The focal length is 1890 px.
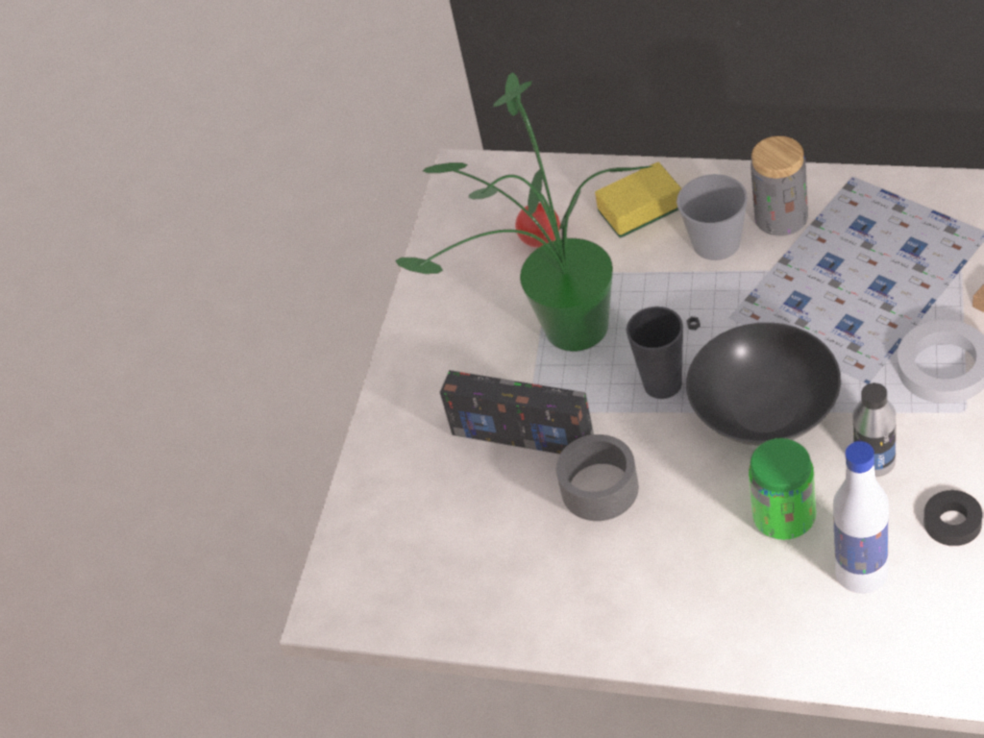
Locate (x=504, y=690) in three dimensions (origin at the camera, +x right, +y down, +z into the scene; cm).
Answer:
(2.2, 54.0, 317.3)

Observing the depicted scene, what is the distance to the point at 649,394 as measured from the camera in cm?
239.2

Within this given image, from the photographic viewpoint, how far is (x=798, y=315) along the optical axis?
2438 millimetres

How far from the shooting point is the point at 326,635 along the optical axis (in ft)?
7.36

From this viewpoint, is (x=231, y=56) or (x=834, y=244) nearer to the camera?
(x=834, y=244)

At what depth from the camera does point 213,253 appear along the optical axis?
394.5 cm

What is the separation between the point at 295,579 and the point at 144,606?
0.28 metres

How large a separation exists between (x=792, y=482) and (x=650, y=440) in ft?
0.84

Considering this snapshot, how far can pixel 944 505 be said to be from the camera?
86.68 inches

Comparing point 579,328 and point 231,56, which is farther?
point 231,56

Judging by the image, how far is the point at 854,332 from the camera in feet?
7.89

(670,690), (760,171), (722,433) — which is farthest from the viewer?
(760,171)

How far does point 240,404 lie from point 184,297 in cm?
33.0

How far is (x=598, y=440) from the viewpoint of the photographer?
2302 millimetres

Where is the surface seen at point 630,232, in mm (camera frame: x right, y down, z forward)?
(189, -186, 2574)

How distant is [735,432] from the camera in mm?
2323

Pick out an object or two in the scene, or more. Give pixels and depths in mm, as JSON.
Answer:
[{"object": "bowl", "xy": [763, 382], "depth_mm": 2373}, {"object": "sponge", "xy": [638, 199], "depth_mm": 2562}]

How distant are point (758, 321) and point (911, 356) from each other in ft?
0.69
